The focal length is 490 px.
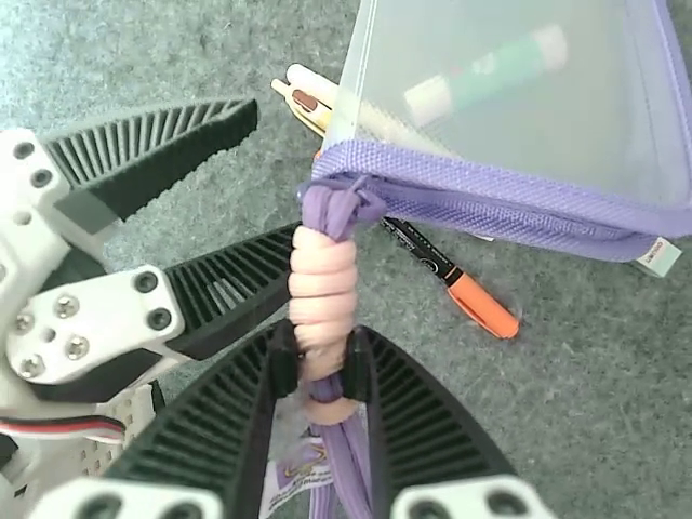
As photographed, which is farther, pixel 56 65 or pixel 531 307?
pixel 56 65

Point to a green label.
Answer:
(488, 71)

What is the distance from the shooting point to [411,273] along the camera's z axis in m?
0.27

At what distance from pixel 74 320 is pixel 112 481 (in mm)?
58

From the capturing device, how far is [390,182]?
0.15 meters

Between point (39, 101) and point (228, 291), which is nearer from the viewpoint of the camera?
point (228, 291)

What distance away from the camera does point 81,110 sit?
0.28 metres

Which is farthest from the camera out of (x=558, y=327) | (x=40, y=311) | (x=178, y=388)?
(x=178, y=388)

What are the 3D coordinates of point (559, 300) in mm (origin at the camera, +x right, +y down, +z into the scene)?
(107, 21, 258)

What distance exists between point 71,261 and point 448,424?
0.344ft

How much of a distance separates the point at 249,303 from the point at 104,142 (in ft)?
0.21

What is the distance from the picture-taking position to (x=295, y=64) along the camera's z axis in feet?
0.89

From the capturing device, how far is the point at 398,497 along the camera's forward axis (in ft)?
0.24

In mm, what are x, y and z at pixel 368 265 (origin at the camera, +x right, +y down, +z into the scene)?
(6, 3, 268)

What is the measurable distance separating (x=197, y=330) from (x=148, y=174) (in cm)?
5.3

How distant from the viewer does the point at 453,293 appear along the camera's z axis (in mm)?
259

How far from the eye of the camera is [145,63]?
280 millimetres

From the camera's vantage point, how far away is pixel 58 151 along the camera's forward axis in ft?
0.45
